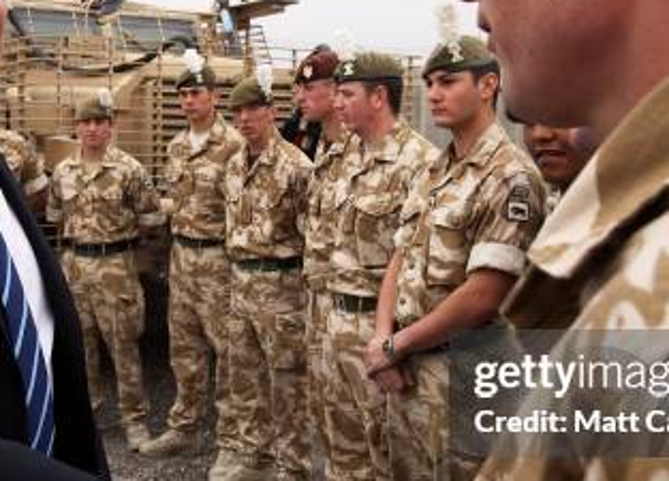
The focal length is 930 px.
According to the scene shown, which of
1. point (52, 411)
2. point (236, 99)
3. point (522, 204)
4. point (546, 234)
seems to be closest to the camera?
point (546, 234)

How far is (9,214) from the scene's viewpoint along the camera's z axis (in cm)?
199

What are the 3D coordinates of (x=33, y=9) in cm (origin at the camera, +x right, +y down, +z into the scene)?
(-352, -269, 1082)

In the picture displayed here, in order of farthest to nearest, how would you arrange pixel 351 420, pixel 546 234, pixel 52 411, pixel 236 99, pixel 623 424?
pixel 236 99
pixel 351 420
pixel 52 411
pixel 546 234
pixel 623 424

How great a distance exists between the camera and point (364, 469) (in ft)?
16.0

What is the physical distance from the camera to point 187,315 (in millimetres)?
6744

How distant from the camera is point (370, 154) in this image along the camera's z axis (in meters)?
5.17

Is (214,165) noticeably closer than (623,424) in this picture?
No

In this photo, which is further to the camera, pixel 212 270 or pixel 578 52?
pixel 212 270

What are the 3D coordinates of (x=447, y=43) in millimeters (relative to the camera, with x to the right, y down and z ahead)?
(527, -915, 4323)

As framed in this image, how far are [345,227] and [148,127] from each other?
4053 mm

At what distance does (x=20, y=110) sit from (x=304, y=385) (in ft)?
13.2

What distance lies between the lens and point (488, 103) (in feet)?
13.8

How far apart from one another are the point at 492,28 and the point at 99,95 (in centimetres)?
643

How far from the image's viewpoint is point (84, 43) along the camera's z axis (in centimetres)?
926

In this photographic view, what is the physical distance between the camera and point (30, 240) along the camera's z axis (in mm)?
2019

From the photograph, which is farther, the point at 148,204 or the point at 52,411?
the point at 148,204

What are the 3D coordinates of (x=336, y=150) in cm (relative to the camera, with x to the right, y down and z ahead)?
(1, -54, 559)

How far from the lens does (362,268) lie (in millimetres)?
4935

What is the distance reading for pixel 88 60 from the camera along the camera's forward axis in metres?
9.16

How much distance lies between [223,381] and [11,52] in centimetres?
408

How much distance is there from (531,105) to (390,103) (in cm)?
414

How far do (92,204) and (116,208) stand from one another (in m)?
0.18
